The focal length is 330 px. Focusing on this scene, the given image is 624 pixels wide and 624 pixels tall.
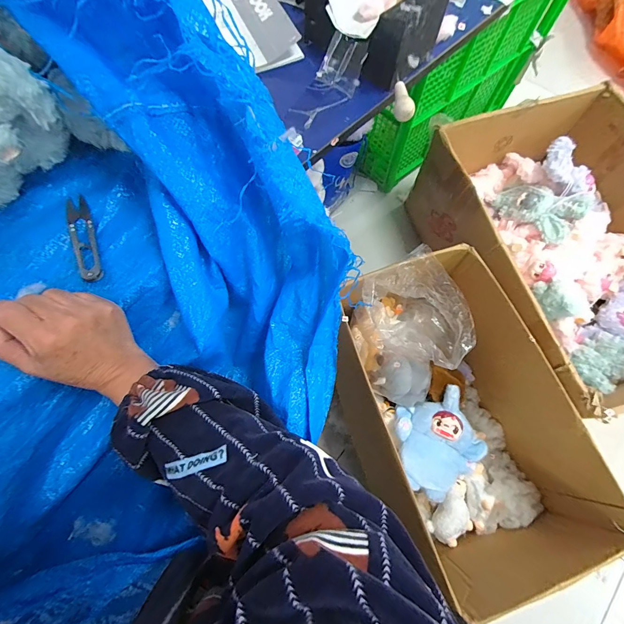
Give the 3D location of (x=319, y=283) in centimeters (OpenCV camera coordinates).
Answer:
(0.9, -3.2, 37.4)

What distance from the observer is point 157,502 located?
15.45 inches

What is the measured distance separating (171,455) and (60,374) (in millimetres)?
116

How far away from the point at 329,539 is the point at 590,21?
1.969 metres

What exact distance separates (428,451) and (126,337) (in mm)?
605

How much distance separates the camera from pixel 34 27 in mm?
279

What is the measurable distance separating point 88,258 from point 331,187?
590mm

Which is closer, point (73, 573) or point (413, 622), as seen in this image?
point (413, 622)

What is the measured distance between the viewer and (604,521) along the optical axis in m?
0.536

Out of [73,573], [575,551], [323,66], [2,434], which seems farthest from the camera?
[575,551]

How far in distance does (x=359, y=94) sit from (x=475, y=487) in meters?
0.762

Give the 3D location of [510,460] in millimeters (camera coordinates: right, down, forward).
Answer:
(438, 328, 728)

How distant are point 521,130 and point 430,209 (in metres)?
0.313

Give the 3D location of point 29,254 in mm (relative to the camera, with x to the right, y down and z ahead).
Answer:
(-278, -57, 325)

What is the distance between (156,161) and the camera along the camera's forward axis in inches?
11.72

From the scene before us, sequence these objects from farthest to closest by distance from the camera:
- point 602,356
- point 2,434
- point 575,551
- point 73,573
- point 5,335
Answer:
1. point 602,356
2. point 575,551
3. point 73,573
4. point 2,434
5. point 5,335

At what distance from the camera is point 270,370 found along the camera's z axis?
0.396 meters

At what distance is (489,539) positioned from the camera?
65.3cm

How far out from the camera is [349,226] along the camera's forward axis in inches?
38.45

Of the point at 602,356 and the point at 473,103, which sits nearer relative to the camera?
the point at 602,356

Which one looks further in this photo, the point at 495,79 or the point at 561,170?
the point at 495,79

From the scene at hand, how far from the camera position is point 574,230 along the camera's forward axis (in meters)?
0.801

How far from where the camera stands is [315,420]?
39.0 centimetres
